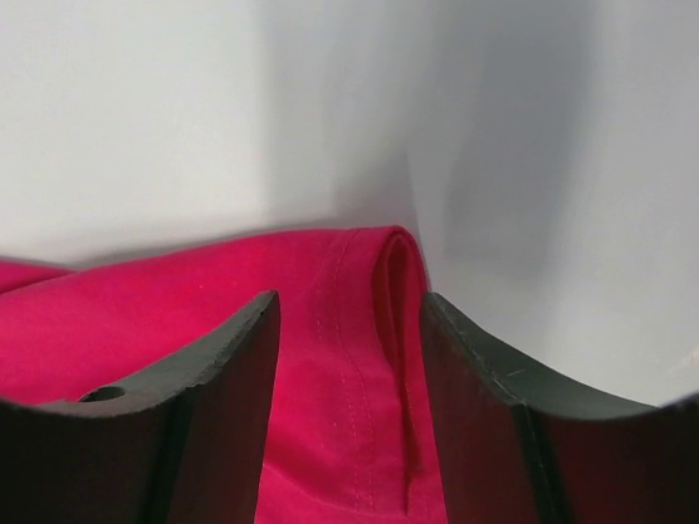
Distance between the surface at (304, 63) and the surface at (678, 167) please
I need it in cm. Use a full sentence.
Between the surface at (304, 63) and the surface at (678, 167), the distance is 12.3 centimetres.
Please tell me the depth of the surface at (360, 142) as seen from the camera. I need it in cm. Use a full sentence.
The estimated depth of the surface at (360, 142) from the camera is 16.7 centimetres.
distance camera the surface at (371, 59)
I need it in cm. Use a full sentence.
The distance between the lens and the surface at (371, 59) is 15.8 centimetres.
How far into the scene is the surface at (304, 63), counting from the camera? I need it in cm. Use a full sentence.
The range from the camera to the surface at (304, 63) is 16.4 centimetres.
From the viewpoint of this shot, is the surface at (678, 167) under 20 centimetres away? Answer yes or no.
Yes.
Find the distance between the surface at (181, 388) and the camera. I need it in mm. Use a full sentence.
The depth of the surface at (181, 388) is 71 millimetres.
